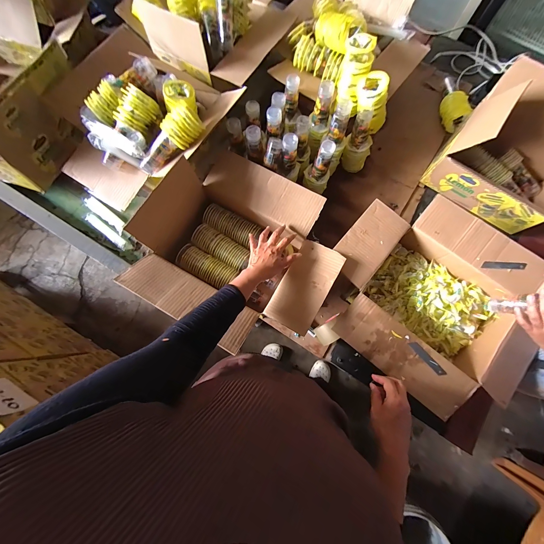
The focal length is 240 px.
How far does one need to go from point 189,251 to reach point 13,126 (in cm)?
52.5

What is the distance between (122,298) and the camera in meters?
1.384

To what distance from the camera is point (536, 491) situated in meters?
1.007

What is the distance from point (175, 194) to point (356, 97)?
0.568m

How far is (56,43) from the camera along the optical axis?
64.4 centimetres

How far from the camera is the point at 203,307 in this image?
1.511 feet

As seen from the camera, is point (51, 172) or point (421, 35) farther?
point (421, 35)

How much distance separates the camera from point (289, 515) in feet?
0.875

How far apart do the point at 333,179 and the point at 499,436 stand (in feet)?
5.246

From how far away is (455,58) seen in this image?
3.050 ft

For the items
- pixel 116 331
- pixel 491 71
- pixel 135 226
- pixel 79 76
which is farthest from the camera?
pixel 116 331

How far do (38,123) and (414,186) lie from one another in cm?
115.1

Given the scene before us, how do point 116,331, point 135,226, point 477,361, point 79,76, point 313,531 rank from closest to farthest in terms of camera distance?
point 313,531 → point 135,226 → point 477,361 → point 79,76 → point 116,331

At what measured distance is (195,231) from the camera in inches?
27.57

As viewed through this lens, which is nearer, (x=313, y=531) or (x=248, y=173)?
(x=313, y=531)

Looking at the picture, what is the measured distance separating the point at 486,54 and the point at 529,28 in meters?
0.306

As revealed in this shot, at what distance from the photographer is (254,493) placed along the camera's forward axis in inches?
11.01

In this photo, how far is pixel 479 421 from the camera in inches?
26.14

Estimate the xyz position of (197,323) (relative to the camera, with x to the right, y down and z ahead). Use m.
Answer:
(-0.136, 0.094, 0.438)

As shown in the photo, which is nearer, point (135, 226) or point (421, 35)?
point (135, 226)

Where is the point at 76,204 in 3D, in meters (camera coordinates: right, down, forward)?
(-0.622, -0.214, 0.767)

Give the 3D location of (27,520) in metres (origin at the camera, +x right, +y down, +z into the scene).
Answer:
(-0.150, 0.153, 0.148)

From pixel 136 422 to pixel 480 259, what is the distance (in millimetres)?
782
